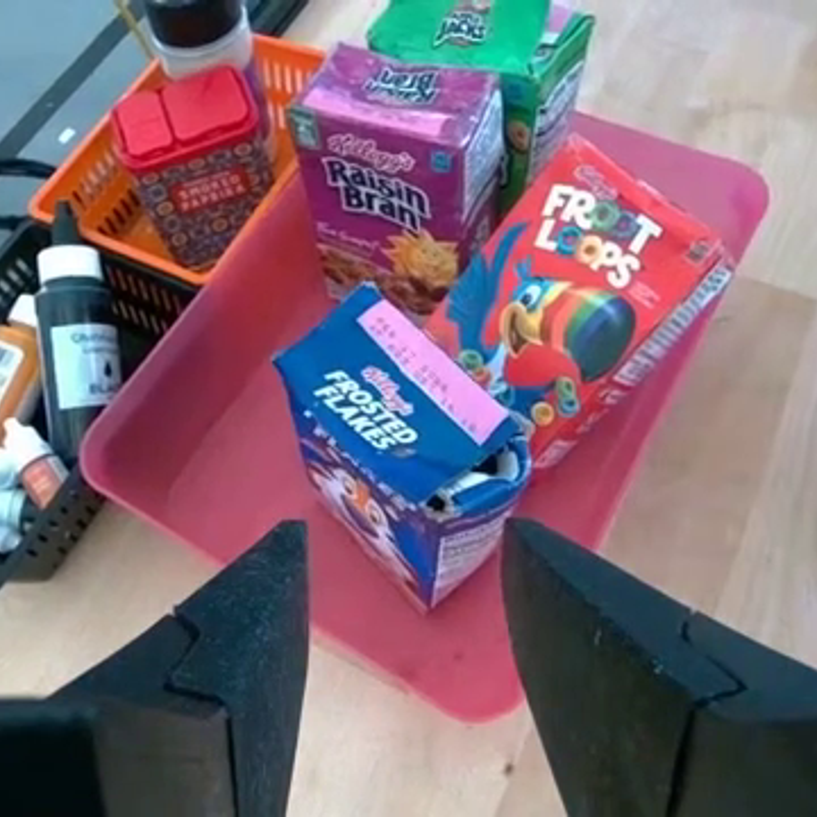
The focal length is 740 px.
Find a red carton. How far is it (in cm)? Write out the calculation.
Position in the image: (582, 293)
Edges: (496, 236), (647, 370)
Apparent size = sqrt((647 - 496)^2 + (370 - 236)^2) = 202 px
Actual size: about 7.7 cm
Depth = focal length * actual size / apparent size = 740 * 7.7 / 202 = 28.2 cm
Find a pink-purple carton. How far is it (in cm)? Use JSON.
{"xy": [396, 121], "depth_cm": 26.1}
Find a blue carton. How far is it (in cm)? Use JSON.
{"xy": [414, 445], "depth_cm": 21.1}
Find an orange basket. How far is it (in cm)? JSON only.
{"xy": [91, 180], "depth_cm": 37.9}
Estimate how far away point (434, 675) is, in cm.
29.2
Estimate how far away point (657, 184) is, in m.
0.32
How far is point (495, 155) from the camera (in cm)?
28.8
